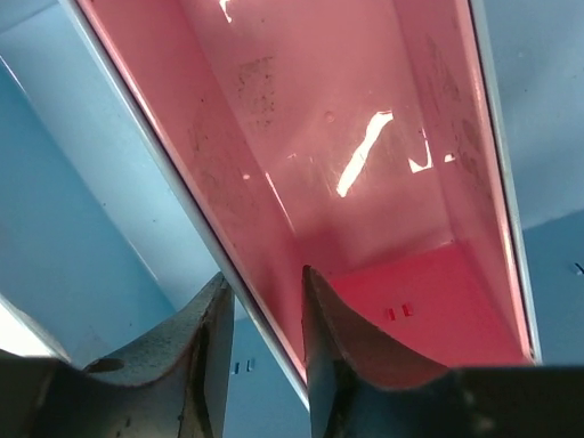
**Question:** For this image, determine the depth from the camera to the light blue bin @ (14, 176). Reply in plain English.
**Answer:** Depth: 6 inches.

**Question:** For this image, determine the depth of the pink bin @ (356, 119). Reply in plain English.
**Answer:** Depth: 7 inches.

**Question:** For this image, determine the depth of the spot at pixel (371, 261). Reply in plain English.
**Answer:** Depth: 8 inches.

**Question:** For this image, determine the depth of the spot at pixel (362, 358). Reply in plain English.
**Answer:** Depth: 3 inches.

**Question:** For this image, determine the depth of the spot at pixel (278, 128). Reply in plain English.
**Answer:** Depth: 7 inches.

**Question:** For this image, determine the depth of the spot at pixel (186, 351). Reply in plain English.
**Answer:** Depth: 3 inches.

